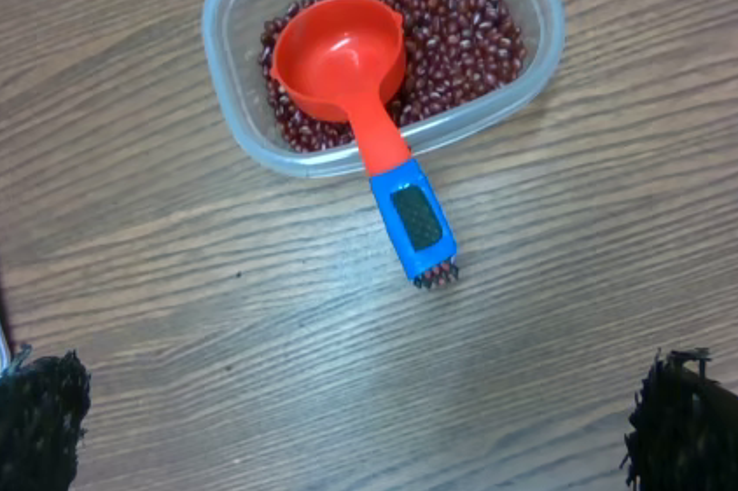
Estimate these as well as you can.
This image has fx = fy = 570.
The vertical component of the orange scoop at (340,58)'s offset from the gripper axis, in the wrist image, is 0.5 centimetres up.
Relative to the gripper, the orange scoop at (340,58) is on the left.
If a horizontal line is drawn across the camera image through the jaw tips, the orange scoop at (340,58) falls above it.
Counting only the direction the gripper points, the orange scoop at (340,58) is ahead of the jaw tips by 22.7 centimetres.
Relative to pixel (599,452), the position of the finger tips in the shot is higher.
